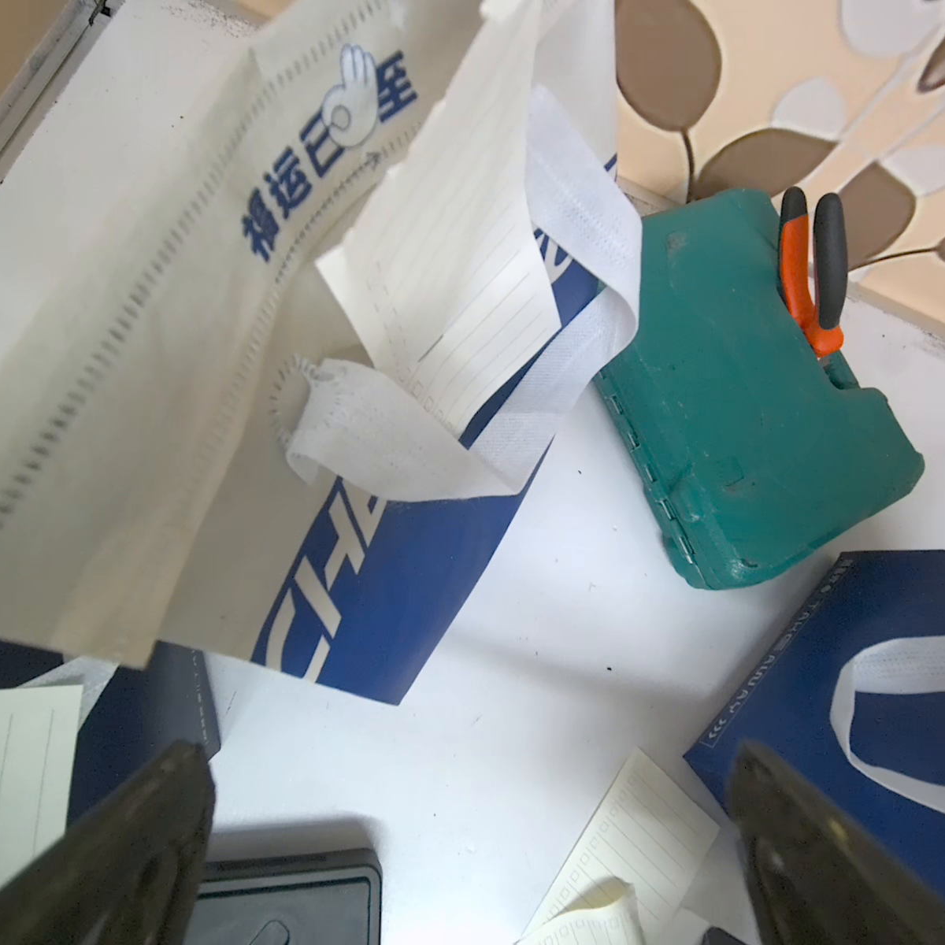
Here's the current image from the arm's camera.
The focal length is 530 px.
the back bag near (394, 588) lateral side: left
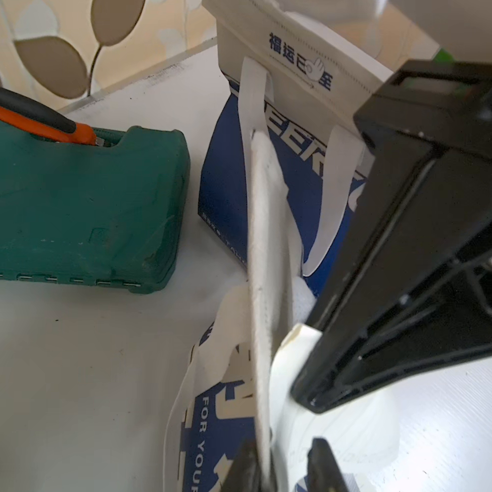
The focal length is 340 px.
the receipt near (336, 429) lateral side: right
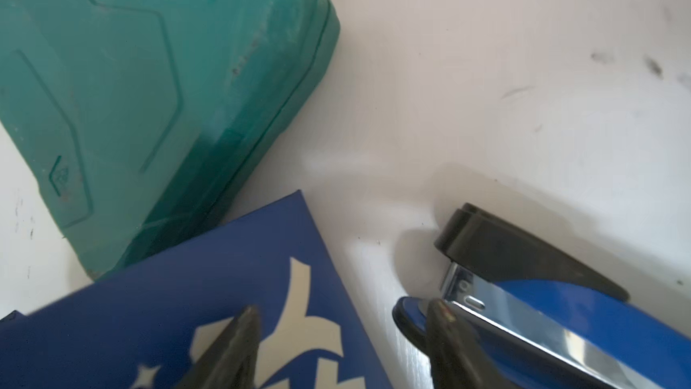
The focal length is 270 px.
the blue-and-black stapler near (550, 315) lateral side: right
